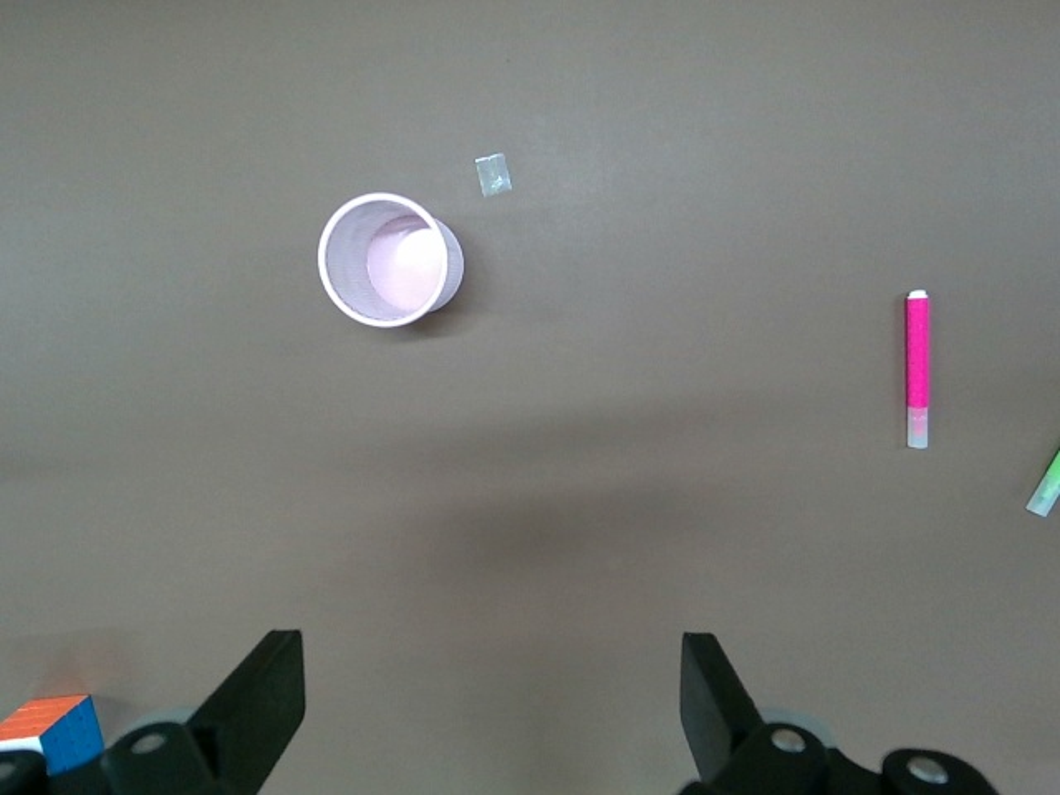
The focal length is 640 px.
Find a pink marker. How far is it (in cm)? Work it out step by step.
Pixel: (918, 305)
Edge pixels: (918, 290), (918, 448)
Size in the image = 448 - 290 = 158 px
Real size ≈ 13.3 cm
Distance from the camera = focal length × real size / size in the image = 640 × 13.3 / 158 = 53.9 cm
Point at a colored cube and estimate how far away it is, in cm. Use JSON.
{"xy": [53, 727], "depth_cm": 57.8}
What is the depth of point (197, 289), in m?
0.54
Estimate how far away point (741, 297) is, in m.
0.53
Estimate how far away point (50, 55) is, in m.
0.51
